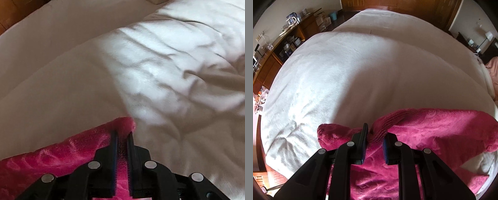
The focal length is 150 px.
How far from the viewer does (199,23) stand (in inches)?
12.35

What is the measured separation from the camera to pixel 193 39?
31.7 cm

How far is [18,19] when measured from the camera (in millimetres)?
1740

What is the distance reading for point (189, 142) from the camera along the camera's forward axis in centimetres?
24.3

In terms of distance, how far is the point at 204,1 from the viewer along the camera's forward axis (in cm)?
27.7

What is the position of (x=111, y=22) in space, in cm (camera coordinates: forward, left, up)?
(59.6, 4.9, 33.6)

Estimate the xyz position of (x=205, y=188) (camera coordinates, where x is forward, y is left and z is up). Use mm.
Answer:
(55, -39, -42)

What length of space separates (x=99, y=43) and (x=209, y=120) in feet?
0.980

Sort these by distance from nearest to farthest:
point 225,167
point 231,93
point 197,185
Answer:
point 197,185 < point 225,167 < point 231,93

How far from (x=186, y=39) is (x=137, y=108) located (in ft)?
0.674

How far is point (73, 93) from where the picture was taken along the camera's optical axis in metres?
0.308

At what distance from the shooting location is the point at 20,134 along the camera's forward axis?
29.8 cm

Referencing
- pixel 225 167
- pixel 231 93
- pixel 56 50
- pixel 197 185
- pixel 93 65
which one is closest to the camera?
pixel 197 185

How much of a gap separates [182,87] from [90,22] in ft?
1.815

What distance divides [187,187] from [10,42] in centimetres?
116.6

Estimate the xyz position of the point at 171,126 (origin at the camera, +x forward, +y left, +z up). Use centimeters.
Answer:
(27.4, -9.4, -5.1)

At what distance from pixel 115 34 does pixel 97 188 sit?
1.145 ft

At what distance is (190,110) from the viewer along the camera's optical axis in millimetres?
280

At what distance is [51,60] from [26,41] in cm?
34.4

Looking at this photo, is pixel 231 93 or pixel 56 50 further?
pixel 56 50

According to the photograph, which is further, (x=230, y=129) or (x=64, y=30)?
(x=64, y=30)

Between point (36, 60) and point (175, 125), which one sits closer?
point (175, 125)

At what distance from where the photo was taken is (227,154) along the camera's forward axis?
197 mm
